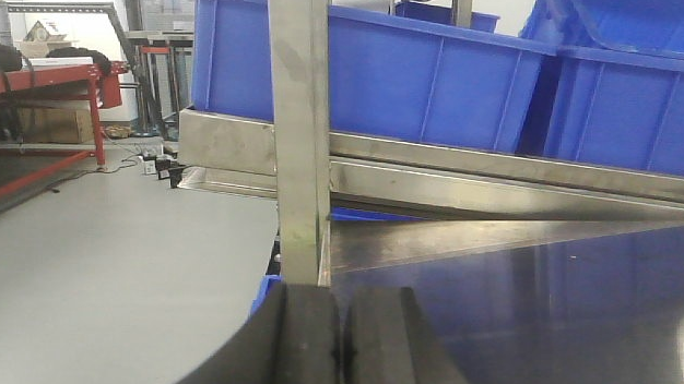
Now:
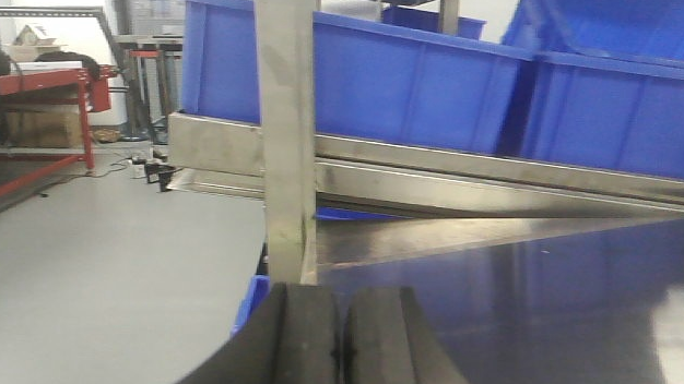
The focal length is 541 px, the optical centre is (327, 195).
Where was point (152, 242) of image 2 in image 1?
[162, 239]
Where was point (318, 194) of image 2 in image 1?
[333, 194]
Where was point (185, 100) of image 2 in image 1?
[195, 97]
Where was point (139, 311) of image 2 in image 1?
[149, 309]
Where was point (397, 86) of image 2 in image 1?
[414, 82]
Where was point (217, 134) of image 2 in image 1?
[229, 132]
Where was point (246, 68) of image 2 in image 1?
[258, 63]
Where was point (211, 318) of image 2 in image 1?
[221, 316]
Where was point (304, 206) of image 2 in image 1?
[318, 206]
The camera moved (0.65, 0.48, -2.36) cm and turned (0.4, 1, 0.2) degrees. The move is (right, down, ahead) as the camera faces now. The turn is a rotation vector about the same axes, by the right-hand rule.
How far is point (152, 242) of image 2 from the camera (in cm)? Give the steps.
Match in image 1: (162, 239)
Lens distortion: small
Without the rotation = (162, 239) rotated by (-0.4, -1, -0.2) degrees = (152, 244)
Parallax in y = 244 − 242 = 2 px, too small to triangulate
Depth by eye ≈ 243.6 cm
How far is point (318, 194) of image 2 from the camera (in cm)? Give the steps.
Match in image 1: (333, 194)
Lens distortion: small
Without the rotation = (333, 194) rotated by (-0.4, -1, -0.2) degrees = (324, 198)
Parallax in x = 324 − 318 = 6 px, too small to triangulate
Depth by eye ≈ 70.2 cm
